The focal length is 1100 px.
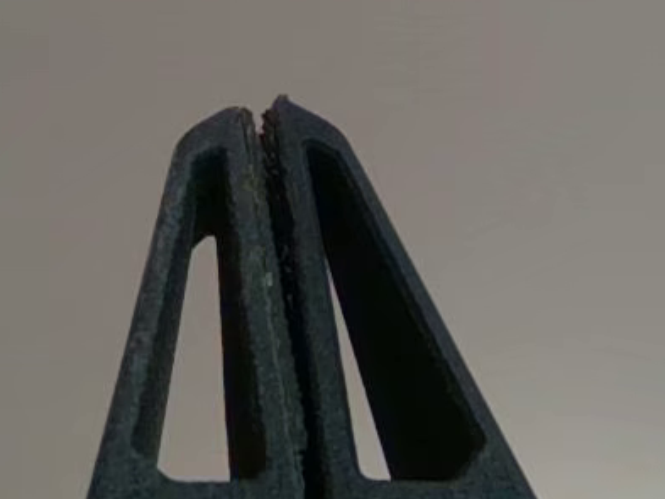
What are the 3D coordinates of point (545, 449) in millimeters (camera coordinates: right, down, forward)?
(140, 135, 790)

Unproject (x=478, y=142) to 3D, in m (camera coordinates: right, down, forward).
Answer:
(0.078, -0.060, 0.636)

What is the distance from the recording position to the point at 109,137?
64.7 cm

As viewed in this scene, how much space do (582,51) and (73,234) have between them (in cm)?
32.4

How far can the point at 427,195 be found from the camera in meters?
0.66

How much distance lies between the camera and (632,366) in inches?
29.02

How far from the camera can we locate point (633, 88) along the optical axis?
2.002ft

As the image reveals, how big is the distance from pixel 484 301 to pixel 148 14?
0.910 ft

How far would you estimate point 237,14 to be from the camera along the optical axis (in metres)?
0.59

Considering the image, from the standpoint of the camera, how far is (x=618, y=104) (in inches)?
24.28

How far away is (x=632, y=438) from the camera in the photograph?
0.78m

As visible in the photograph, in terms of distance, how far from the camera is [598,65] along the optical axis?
60.2 centimetres

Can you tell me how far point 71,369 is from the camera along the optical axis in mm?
775

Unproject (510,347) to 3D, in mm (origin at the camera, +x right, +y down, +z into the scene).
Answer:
(109, 62, 733)
